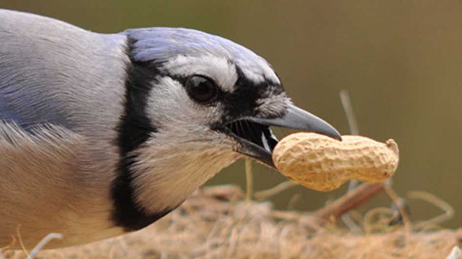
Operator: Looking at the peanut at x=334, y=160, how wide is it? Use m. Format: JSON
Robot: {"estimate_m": 0.013}
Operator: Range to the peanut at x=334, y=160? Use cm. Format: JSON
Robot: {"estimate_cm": 37.3}
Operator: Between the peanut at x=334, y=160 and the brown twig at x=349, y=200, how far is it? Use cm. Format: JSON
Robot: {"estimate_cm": 8.7}
